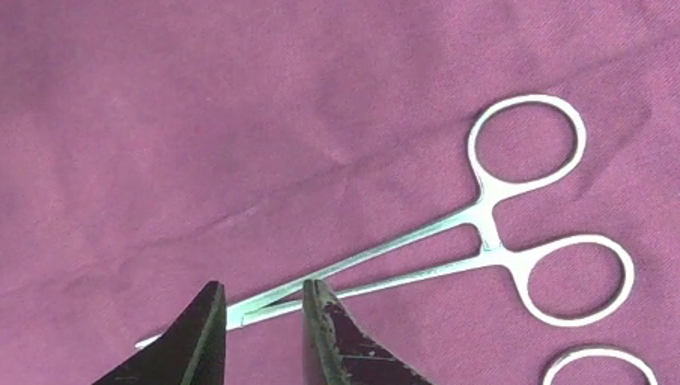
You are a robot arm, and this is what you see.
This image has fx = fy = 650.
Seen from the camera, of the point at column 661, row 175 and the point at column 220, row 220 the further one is the point at column 220, row 220.
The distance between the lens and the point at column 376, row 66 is 0.193 m.
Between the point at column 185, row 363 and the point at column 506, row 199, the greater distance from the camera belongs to the point at column 506, row 199.
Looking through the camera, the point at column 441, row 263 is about 0.201 m away.
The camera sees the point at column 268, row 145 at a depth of 0.204 m.
